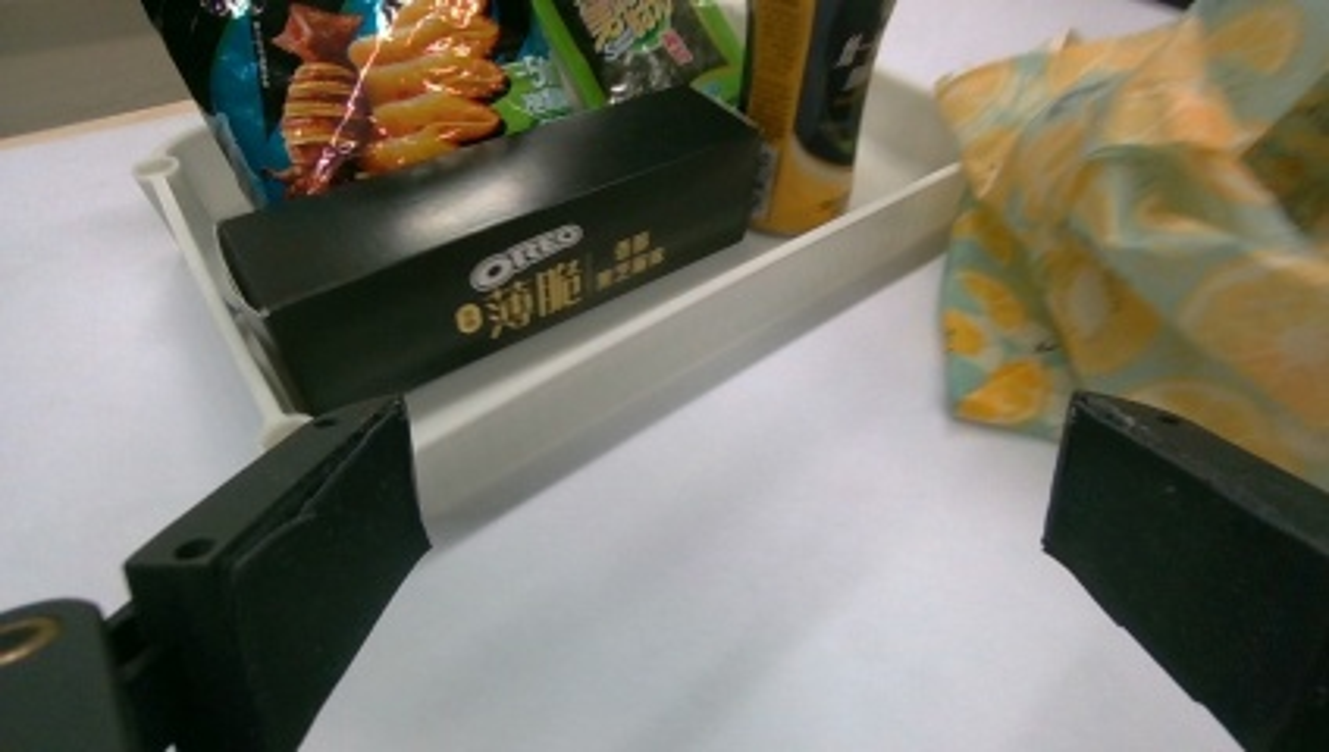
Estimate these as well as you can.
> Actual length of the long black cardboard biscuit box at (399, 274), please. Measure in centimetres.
It's 18.8 centimetres long.
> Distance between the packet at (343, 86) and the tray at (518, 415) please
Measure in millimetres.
Somewhere around 138 millimetres.
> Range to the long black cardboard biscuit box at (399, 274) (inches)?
Estimated at 7.9 inches.
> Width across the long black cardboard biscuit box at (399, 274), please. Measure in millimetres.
Just about 66 millimetres.
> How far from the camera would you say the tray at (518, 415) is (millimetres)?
199 millimetres or so.
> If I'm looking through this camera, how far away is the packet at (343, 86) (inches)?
Its depth is about 9.3 inches.
